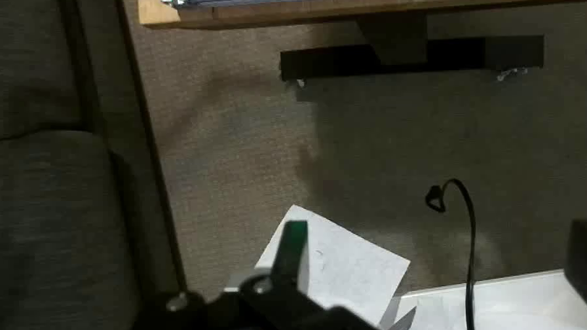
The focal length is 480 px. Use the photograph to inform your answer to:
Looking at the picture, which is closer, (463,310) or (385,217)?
(463,310)

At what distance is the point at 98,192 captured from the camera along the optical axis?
938mm

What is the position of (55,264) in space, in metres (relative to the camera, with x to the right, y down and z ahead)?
(-0.418, 0.177, 0.896)

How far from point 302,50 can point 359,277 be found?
820 mm

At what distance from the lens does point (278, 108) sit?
4.262ft

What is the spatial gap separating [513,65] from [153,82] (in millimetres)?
949

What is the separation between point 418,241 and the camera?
1213mm

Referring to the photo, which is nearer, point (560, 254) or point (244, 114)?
point (560, 254)

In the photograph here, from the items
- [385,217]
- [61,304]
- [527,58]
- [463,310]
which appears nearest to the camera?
[463,310]

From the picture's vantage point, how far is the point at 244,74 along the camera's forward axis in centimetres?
132.2

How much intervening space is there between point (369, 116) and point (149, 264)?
0.641 metres

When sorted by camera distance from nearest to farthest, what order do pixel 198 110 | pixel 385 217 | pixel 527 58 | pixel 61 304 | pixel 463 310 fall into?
pixel 463 310 → pixel 61 304 → pixel 527 58 → pixel 385 217 → pixel 198 110

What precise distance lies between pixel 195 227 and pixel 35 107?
1.808 ft

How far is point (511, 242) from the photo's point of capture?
1158 millimetres

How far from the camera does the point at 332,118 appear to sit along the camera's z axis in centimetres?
126.4

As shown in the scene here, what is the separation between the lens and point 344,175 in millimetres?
1260

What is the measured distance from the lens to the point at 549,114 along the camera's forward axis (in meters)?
1.142

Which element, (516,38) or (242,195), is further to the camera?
(242,195)

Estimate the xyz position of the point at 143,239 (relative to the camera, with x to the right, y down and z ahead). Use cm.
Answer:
(-33.9, 17.3, 113.7)

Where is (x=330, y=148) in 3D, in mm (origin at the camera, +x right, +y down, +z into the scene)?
(99, -44, 1267)

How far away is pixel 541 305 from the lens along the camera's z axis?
18.64 inches

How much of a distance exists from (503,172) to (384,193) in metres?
0.306

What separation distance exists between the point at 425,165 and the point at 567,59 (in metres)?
0.429
